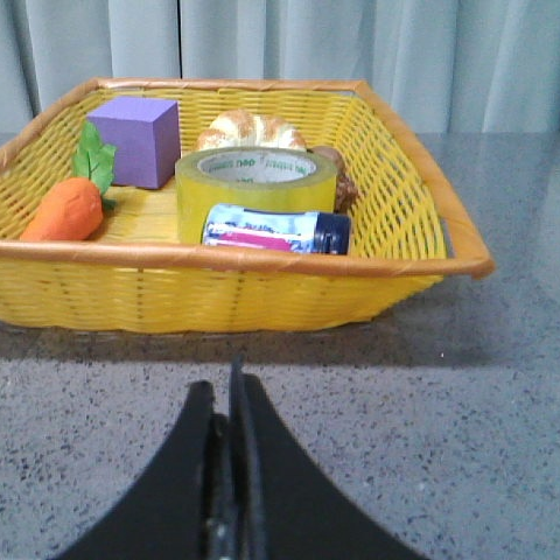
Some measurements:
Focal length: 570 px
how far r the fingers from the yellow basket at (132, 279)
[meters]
0.150
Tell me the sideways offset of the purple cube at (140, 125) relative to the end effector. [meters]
left 0.067
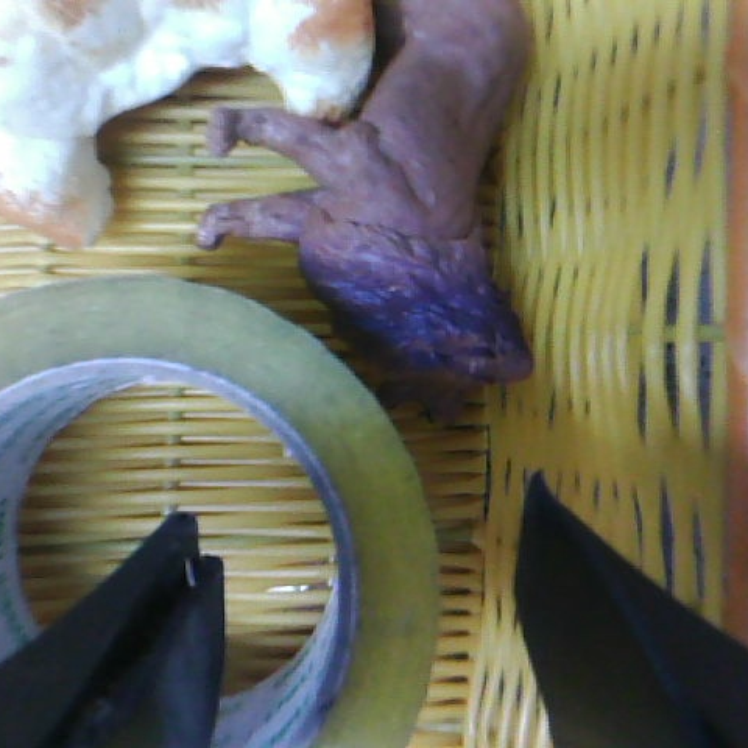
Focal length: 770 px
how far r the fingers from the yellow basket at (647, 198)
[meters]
0.083
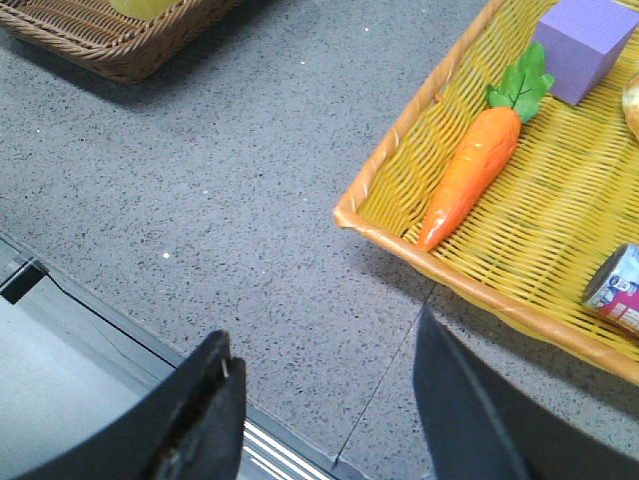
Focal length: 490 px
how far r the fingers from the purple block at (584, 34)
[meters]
0.390
